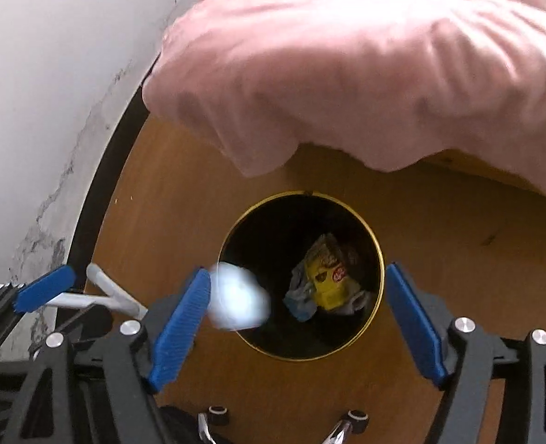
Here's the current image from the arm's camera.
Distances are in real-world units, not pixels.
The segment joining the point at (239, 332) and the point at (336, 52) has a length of 14.7 in.
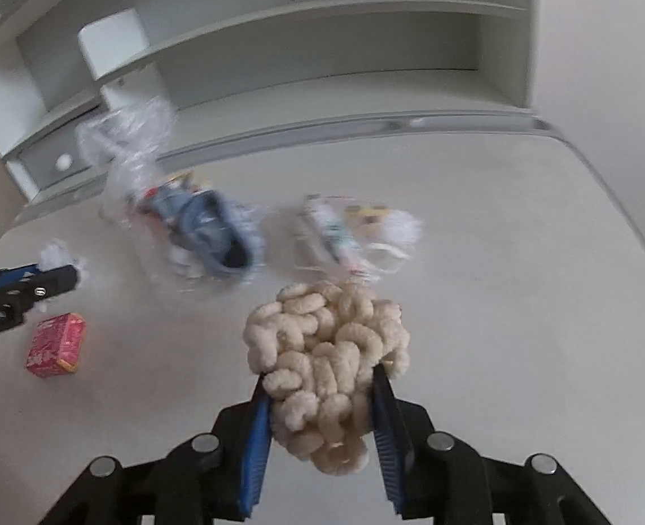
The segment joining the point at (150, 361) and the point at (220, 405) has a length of 2.3 in.
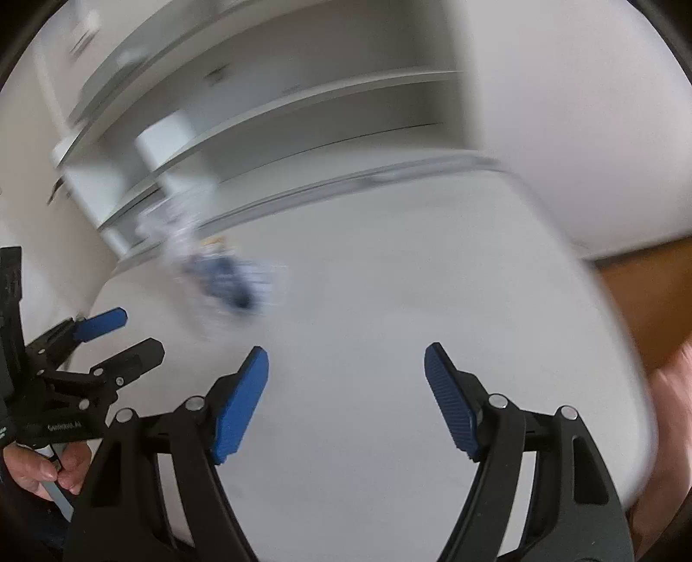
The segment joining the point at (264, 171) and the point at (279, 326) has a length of 14.4 in.
